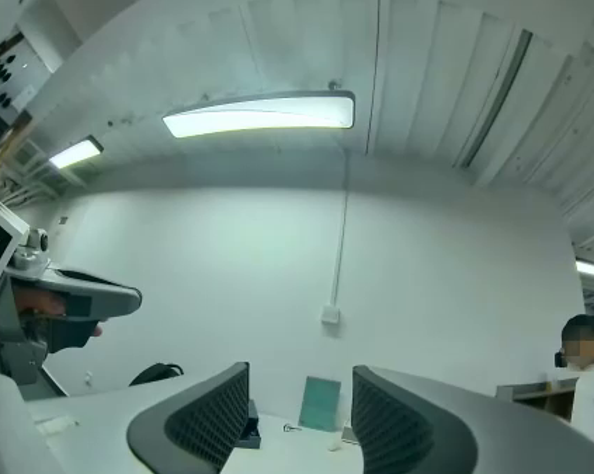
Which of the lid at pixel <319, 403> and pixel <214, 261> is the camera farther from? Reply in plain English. From the camera's viewpoint, the farther of the lid at pixel <319, 403> and pixel <214, 261> is pixel <214, 261>.
